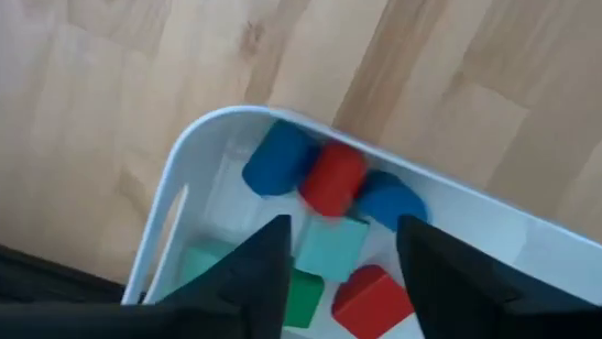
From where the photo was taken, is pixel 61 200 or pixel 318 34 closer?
pixel 318 34

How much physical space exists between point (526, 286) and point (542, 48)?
0.165m

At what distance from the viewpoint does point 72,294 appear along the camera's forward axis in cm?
19.2

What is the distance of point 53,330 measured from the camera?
0.035 metres

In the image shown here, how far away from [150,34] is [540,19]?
7.56 inches

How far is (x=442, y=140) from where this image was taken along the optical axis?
0.190 metres

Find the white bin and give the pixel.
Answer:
(174, 205)

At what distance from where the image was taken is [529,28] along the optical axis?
0.573 ft

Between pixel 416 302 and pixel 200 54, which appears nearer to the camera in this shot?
pixel 416 302

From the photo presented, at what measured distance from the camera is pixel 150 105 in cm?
18.1

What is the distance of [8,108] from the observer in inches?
7.09

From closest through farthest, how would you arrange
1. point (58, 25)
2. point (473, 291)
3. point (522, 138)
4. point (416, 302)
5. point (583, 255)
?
point (473, 291) → point (416, 302) → point (58, 25) → point (522, 138) → point (583, 255)

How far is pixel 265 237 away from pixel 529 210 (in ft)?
0.604

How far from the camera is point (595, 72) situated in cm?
18.2

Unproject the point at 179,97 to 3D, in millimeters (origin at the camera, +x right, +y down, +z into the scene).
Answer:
(-61, -36, 181)

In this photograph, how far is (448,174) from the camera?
0.642ft

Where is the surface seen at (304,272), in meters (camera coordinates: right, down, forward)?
(0.002, 0.056, 0.192)

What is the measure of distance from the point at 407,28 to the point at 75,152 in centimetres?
18.1
